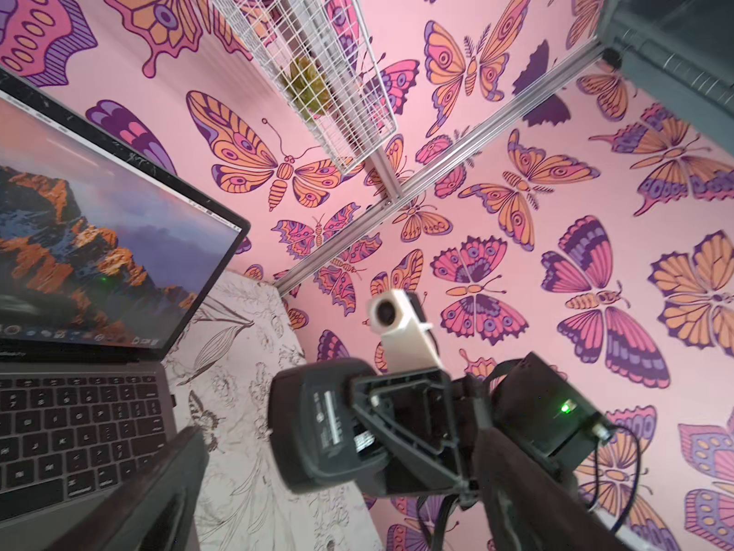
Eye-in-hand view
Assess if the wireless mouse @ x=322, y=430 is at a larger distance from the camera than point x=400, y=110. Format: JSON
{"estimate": false}
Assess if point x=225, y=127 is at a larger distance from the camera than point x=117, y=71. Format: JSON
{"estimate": true}
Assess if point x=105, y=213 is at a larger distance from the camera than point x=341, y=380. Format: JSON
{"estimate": true}
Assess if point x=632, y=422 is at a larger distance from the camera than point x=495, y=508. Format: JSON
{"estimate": true}
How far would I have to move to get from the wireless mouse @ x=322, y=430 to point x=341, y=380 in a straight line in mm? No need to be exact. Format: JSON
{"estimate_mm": 29}
